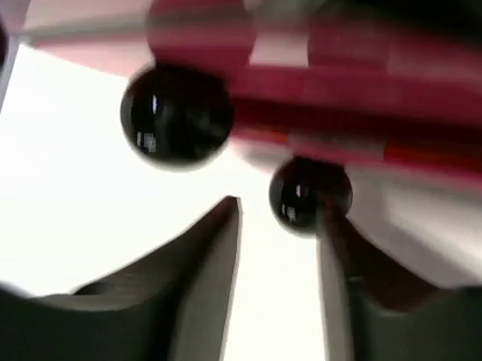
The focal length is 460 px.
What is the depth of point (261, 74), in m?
0.103
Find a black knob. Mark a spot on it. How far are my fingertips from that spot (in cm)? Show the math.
Where the fingertips would meet: at (278, 208), depth ≈ 14.9 cm
Black knob: at (303, 182), depth ≈ 16.2 cm
Forward = object depth - fingertip depth = 16.2 - 14.9 = 1.3 cm
Right of the fingertips ≈ 0.8 cm
Down from the fingertips ≈ -0.8 cm
Total distance = √(forward² + right² + down²) = √(1.3² + 0.8² + (-0.8)²) = 1.7 cm
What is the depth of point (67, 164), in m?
0.446
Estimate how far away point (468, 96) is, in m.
0.071
